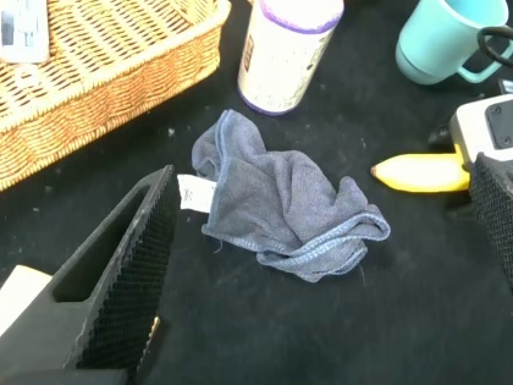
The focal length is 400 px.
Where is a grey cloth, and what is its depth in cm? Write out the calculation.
Position in the image: (282, 207)
Edge pixels: (192, 156), (365, 256)
Apparent size = √((365 - 192)² + (256 - 156)²) = 200 px
True size ≈ 15.6 cm
Depth = focal length · true size / apparent size = 400 · 15.6 / 200 = 31.2 cm
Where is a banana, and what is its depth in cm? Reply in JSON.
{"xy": [423, 174], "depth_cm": 35.2}
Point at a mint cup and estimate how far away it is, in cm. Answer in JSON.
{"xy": [446, 23], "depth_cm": 35.5}
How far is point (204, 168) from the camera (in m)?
0.31
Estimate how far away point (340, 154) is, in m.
0.37
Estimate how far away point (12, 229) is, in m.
0.28
